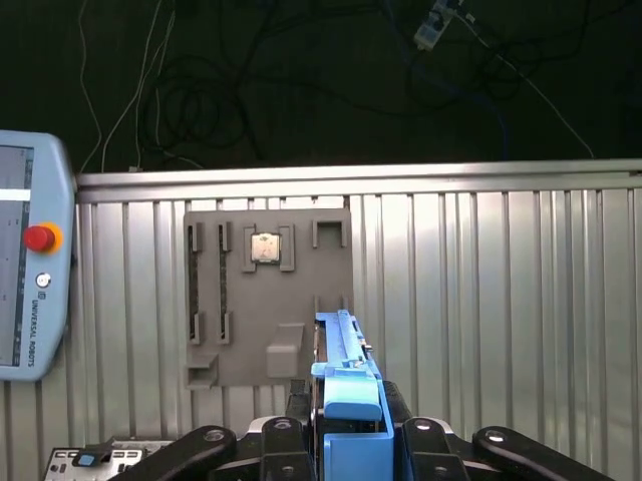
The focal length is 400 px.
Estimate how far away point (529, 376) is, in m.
0.493
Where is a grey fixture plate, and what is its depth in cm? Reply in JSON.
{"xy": [266, 291], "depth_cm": 48.5}
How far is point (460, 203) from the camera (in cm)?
49.4
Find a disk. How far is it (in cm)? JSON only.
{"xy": [341, 346], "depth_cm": 17.8}
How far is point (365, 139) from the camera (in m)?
1.323
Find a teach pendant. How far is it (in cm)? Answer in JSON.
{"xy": [26, 272], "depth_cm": 46.0}
